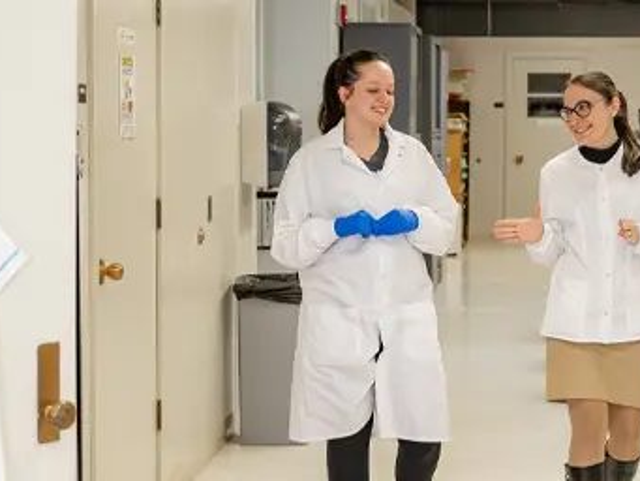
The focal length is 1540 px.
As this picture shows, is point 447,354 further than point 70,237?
Yes

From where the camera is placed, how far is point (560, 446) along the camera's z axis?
6274 mm

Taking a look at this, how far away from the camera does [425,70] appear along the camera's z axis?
1175 cm

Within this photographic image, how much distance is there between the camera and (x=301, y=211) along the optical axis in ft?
13.6

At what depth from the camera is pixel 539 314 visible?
11038 millimetres

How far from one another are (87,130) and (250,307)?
1.93 metres

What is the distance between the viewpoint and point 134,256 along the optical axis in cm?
486

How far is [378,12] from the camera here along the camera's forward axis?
11982 millimetres

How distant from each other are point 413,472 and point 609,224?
2.90 ft

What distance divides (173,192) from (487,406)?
250 centimetres

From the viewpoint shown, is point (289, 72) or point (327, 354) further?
point (289, 72)

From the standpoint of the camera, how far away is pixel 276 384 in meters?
6.10

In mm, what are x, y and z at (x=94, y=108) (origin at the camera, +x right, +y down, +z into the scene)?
(-626, -369, 4363)

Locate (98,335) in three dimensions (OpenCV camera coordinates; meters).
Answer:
(-0.63, 0.27, 4.47)

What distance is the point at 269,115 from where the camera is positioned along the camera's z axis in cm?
665

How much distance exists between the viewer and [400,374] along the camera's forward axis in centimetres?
403

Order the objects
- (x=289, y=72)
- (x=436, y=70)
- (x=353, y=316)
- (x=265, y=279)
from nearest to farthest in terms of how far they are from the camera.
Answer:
(x=353, y=316) < (x=265, y=279) < (x=289, y=72) < (x=436, y=70)

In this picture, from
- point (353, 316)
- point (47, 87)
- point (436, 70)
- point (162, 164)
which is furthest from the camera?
point (436, 70)

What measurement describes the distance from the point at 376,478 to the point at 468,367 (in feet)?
9.80

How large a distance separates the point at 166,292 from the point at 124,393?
21.6 inches

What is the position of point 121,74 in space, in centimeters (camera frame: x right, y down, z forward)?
(-59, -49, 464)

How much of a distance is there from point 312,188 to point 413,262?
338mm

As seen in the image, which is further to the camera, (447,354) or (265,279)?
(447,354)
